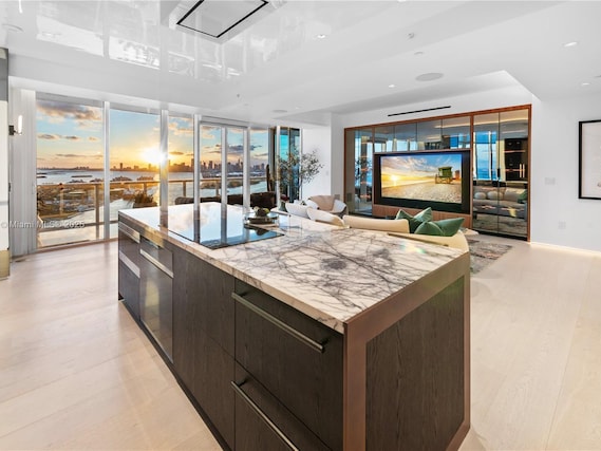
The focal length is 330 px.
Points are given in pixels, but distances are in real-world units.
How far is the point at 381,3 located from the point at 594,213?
483 cm

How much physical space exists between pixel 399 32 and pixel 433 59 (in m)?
0.55

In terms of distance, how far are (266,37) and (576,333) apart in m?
4.07

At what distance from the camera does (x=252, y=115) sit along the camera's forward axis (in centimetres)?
738

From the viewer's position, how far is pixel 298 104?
20.6 feet

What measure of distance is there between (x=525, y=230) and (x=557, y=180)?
0.99 meters

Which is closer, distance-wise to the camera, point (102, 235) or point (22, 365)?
point (22, 365)

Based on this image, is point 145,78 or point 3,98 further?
point 145,78

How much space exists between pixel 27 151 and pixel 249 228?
4.76 metres

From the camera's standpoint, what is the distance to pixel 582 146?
17.6ft

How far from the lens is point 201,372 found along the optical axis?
1.57 m

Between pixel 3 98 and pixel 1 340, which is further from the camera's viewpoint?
pixel 3 98

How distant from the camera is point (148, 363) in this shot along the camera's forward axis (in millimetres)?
2105

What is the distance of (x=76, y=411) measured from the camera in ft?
5.45

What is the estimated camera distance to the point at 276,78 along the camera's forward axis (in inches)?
207

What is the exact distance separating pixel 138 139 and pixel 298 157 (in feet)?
14.0

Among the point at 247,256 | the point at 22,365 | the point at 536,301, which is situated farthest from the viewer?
the point at 536,301

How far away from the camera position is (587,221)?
17.7 feet

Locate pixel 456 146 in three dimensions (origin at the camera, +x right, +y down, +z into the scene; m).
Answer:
(3.20, -1.63, 6.90)

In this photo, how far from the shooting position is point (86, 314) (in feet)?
9.18

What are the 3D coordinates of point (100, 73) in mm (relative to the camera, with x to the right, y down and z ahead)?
(-3004, -2284, 4816)

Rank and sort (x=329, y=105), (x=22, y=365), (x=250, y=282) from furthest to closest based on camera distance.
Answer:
(x=329, y=105), (x=22, y=365), (x=250, y=282)

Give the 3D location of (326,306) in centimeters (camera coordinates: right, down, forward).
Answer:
(7, 22, 91)
